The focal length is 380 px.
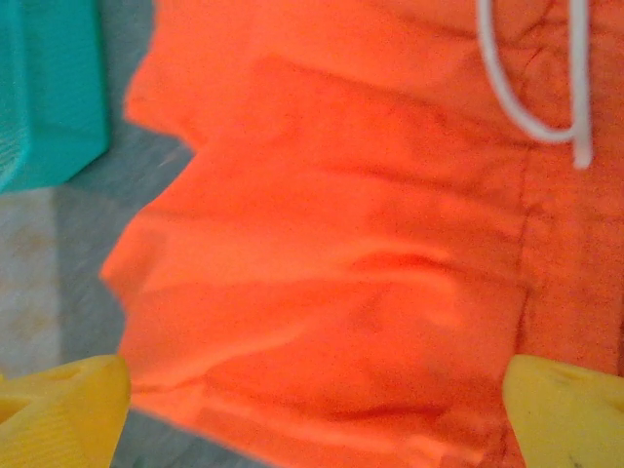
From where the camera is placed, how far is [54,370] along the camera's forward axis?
0.265 feet

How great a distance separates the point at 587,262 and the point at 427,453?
13.1 cm

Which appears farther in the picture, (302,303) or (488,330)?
(302,303)

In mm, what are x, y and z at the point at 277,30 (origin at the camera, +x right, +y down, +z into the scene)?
(-26, -135, 255)

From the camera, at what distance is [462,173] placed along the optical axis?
0.631ft

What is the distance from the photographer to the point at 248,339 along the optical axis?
0.30m

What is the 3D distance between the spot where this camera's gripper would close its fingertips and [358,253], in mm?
133

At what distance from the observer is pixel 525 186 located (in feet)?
0.59

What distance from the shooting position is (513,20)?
6.74 inches

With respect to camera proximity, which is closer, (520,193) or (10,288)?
(520,193)

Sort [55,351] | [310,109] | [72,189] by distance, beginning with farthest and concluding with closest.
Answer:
1. [55,351]
2. [72,189]
3. [310,109]

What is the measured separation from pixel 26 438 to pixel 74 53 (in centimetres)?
55.0

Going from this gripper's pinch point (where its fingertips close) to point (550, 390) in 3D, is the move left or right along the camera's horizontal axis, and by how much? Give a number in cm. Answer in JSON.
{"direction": "right", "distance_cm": 4.7}

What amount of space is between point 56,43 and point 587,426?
59.2 centimetres

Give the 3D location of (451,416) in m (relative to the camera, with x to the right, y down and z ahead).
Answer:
(0.073, 0.100, 0.203)

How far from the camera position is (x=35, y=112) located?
1.372 feet

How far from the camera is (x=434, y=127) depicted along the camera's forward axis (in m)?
0.20

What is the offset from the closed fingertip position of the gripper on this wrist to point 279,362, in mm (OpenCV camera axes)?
(-28, 64, 194)

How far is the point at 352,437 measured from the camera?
251 mm

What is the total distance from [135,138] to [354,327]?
380 millimetres

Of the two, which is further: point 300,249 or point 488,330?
point 300,249

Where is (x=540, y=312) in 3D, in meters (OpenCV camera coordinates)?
(0.105, 0.038, 0.177)

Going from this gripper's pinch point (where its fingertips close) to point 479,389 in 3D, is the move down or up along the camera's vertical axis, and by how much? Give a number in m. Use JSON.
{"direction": "down", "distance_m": 0.045}

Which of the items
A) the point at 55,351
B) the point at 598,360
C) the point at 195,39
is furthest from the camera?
the point at 55,351

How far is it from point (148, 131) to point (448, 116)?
0.37 meters

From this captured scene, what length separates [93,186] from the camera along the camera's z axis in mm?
551

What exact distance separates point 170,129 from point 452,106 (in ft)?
1.00
